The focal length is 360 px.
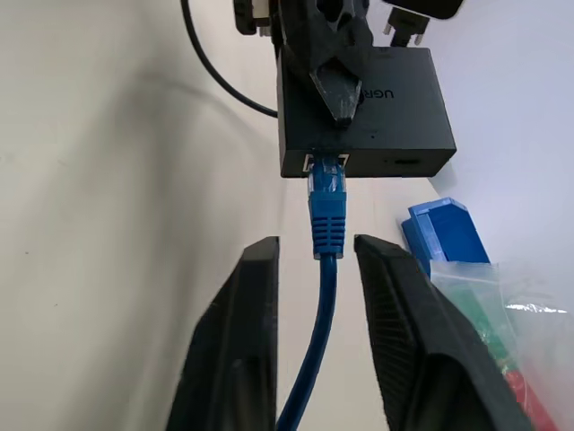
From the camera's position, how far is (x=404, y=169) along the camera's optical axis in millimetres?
135

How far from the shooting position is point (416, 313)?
64mm

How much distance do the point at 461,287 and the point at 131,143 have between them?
0.39 meters

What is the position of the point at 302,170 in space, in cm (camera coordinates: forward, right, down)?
(13.0, 0.7, -1.6)

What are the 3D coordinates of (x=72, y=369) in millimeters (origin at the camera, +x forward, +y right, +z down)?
(138, -82, 61)

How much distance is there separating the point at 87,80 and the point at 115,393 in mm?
163

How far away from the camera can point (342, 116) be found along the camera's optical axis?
0.12m

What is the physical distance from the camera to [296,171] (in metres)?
0.13

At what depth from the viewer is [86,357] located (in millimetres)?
143

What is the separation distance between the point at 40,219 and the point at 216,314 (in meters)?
0.12

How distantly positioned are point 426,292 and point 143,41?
0.26 metres

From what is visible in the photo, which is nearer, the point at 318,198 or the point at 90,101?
the point at 318,198

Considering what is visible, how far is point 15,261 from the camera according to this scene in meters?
0.14

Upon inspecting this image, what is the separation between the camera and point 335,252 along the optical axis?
0.356 feet

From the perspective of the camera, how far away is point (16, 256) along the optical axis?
5.39 inches

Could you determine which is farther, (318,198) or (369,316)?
(318,198)

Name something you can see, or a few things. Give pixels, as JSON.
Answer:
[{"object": "blue Ethernet cable", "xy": [326, 211]}]
